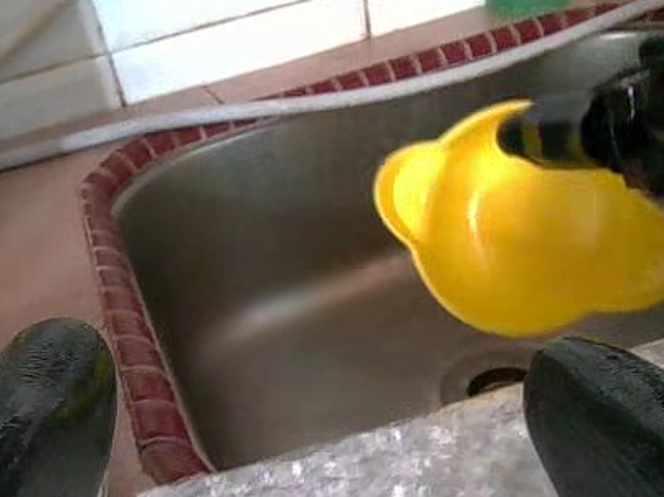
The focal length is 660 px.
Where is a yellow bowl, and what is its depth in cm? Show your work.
Position in the image: (522, 246)
Endpoints: (409, 146), (620, 311)
Size in the image = sqrt((620 - 409)^2 + (311 - 146)^2) = 268 px
True size ≈ 12.0 cm
Depth = focal length * true size / size in the image = 660 * 12.0 / 268 = 29.6 cm
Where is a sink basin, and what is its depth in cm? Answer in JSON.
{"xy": [303, 332], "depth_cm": 47.5}
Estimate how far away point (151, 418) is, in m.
0.215
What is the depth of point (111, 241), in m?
0.320
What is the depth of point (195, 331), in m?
0.430
